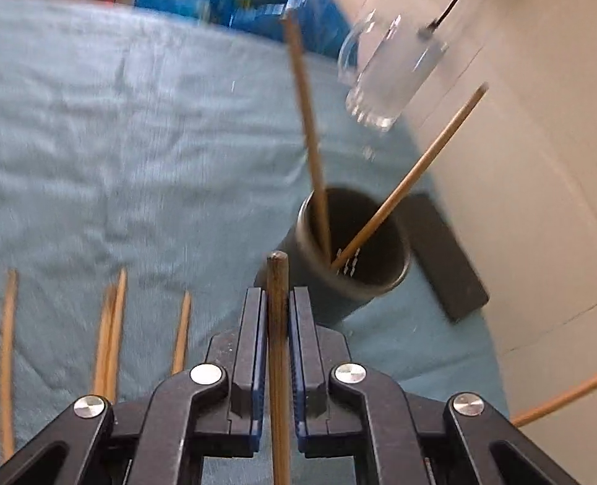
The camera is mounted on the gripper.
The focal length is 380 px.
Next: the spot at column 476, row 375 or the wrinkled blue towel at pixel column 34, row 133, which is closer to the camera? The wrinkled blue towel at pixel column 34, row 133, it seems.
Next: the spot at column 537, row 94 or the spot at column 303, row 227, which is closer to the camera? The spot at column 303, row 227, it seems.
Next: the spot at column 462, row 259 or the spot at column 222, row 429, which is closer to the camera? The spot at column 222, row 429, it seems.
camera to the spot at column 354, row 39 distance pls That's 45.2 cm.
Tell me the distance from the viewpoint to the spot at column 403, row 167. The camera is 49.2 cm from the spot at column 403, row 167.
